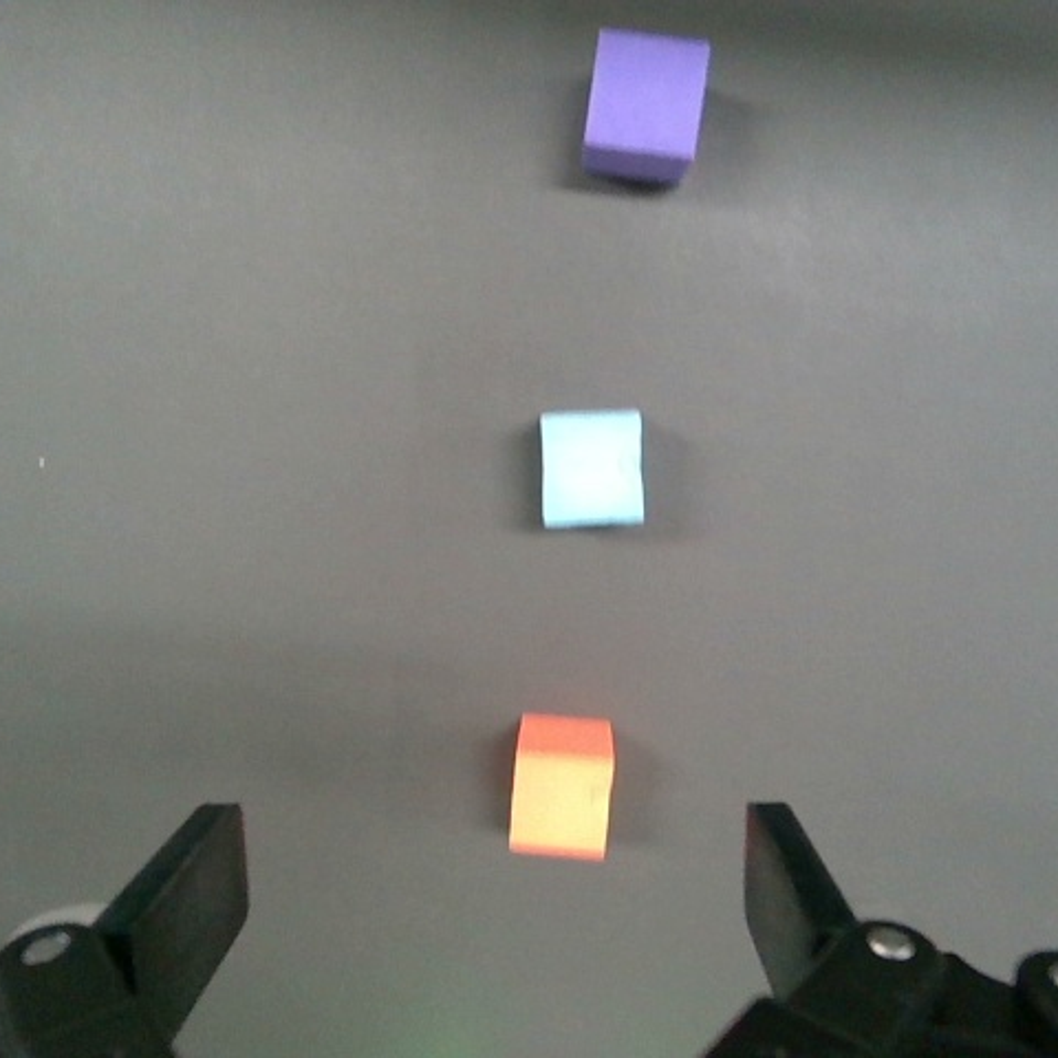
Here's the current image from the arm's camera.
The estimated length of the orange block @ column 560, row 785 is 0.087 meters.
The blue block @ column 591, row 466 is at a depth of 0.501 meters.
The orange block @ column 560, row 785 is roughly 0.061 meters across.
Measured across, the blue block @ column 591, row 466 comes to 0.061 meters.
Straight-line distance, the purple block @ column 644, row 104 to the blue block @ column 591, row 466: 0.200 meters.
